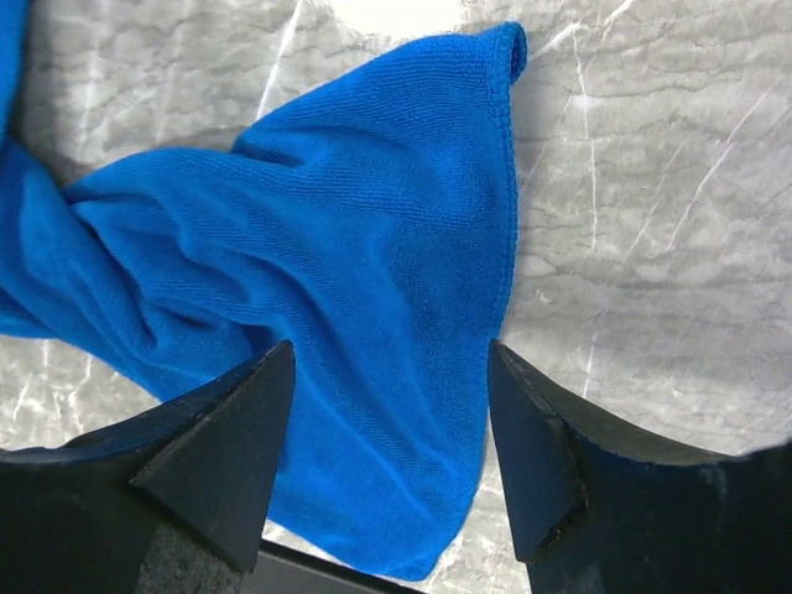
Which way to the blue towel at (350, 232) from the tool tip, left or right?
Left

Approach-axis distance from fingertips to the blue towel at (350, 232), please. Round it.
Approx. 2 in

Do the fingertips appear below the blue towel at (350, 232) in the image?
Yes

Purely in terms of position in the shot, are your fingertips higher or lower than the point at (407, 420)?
Higher

